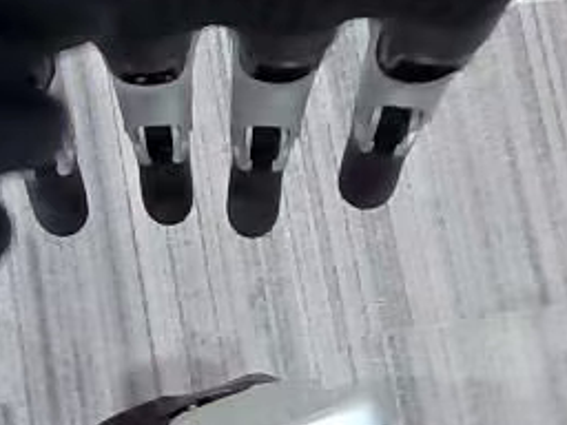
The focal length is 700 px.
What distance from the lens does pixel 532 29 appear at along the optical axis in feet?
2.298

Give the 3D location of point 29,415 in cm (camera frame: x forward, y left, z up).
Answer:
(53.7, 20.7, -16.6)

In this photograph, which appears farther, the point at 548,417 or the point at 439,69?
the point at 548,417

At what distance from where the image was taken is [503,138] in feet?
2.212

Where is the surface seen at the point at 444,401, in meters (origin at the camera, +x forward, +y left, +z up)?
(0.613, -0.135, -0.163)

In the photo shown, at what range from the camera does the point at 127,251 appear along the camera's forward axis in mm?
609

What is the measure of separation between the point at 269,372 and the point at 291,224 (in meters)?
0.134

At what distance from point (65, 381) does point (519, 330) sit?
0.391 metres

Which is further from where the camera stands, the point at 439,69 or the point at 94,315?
the point at 94,315

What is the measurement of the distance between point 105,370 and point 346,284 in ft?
0.740

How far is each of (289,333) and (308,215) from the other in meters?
0.107

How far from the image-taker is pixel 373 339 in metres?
0.620

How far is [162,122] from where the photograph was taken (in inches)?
6.76

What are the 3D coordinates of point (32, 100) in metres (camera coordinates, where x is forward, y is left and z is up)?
(0.070, 0.026, 0.012)

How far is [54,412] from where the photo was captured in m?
0.541

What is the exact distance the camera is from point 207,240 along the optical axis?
624 mm

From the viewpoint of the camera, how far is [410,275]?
2.092 feet

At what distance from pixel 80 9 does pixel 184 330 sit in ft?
1.805

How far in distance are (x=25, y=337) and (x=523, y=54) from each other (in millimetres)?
512

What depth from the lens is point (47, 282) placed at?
1.901 feet

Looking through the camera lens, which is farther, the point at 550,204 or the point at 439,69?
the point at 550,204
